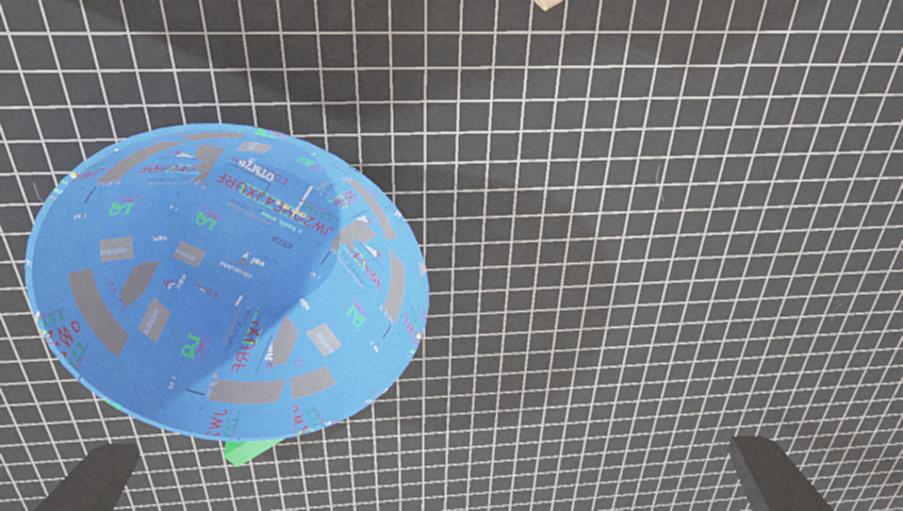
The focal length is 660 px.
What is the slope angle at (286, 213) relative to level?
0 degrees.
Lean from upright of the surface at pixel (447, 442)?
90 degrees.
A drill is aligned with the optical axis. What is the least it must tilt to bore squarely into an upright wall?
57 degrees.
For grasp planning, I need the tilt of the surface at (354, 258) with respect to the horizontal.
50 degrees.
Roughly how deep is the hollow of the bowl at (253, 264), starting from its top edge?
1.5 in.
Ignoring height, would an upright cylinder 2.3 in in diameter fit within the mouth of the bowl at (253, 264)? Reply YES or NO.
YES.
